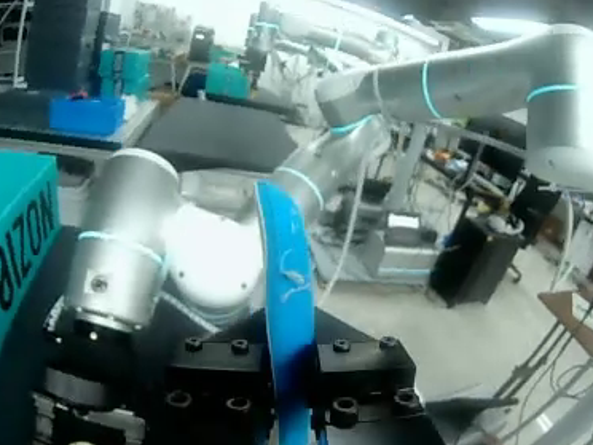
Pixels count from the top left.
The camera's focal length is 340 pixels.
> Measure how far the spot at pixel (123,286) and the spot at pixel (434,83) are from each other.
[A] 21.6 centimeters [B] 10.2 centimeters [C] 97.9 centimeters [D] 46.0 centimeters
[D]
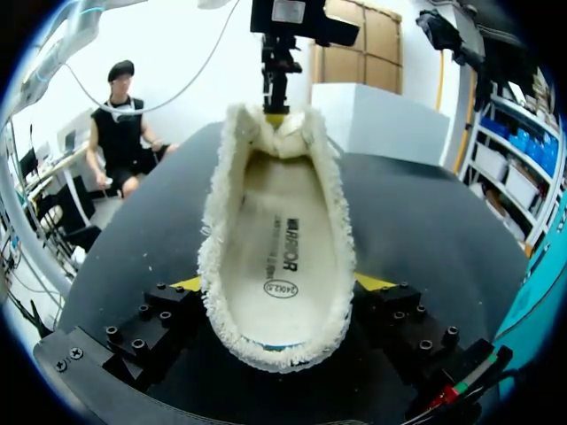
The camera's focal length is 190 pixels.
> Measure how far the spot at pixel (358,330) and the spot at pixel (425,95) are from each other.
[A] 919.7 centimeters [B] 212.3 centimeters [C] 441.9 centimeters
[B]
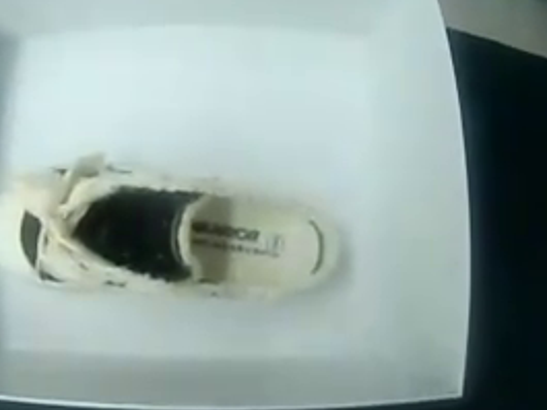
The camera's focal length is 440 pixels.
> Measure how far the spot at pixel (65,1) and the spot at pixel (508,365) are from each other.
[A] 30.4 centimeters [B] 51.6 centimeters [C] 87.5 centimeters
[B]
